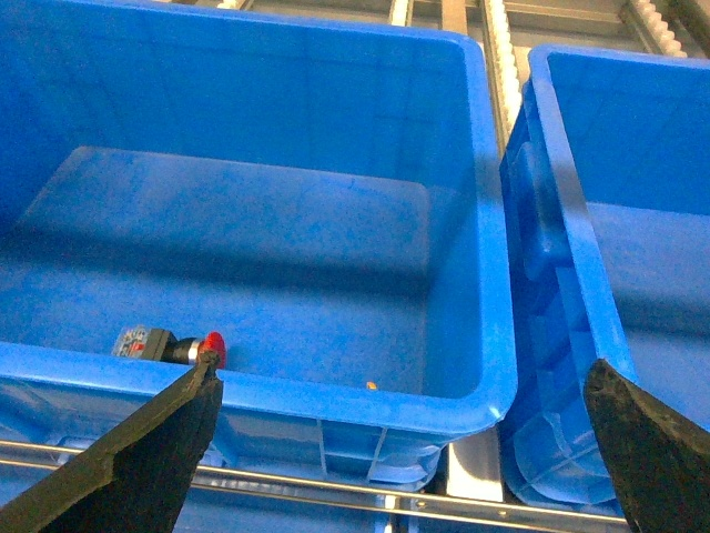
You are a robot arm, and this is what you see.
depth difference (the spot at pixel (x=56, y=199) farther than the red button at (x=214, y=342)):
0.106m
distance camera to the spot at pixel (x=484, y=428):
0.173m
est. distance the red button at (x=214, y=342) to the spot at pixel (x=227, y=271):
0.089m
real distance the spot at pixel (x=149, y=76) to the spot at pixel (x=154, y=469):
0.426m
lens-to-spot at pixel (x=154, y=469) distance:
0.077m
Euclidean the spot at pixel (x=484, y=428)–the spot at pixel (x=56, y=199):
0.469m
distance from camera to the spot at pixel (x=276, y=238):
0.432m
